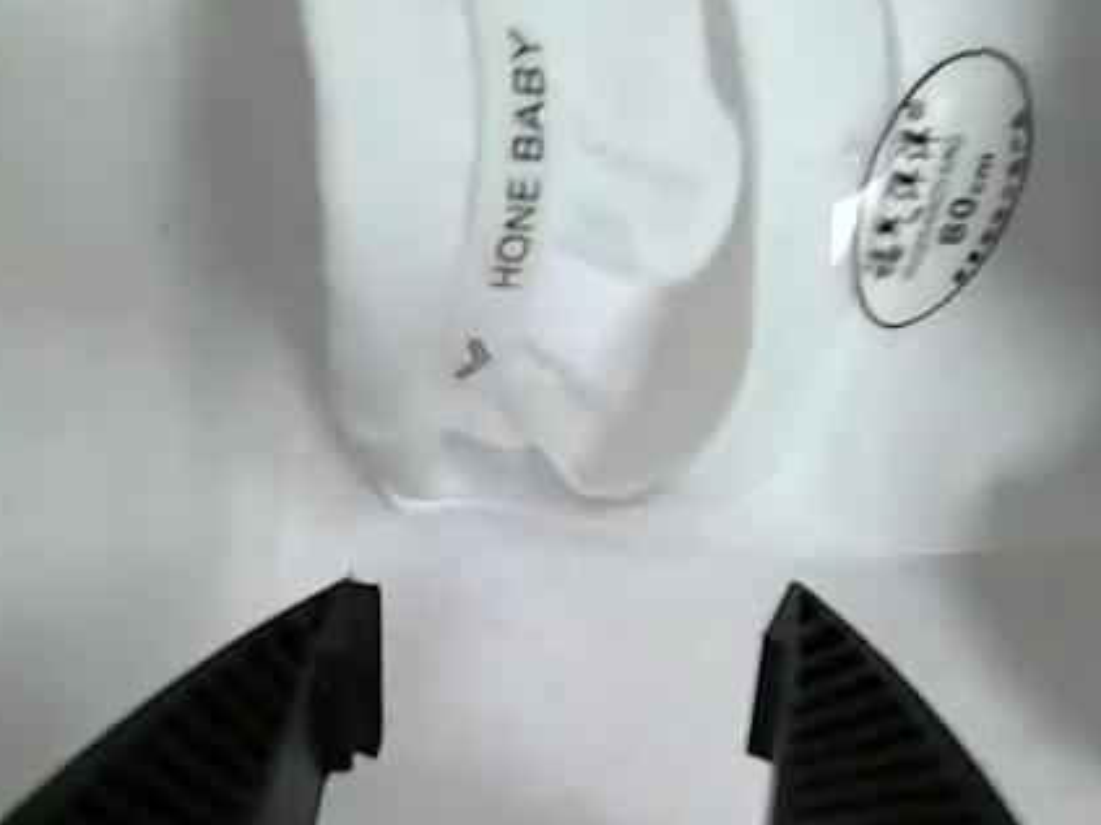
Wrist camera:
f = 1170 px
**Question:** Quick check: width of the oval tag, in cm? Roughly is fine. Reply in plain English.
**Answer:** Around 2 cm, I'd say.

**Question:** depth from camera for the oval tag
Give it in cm. Roughly is fine. Reply in plain English.
**Answer:** Around 15 cm.

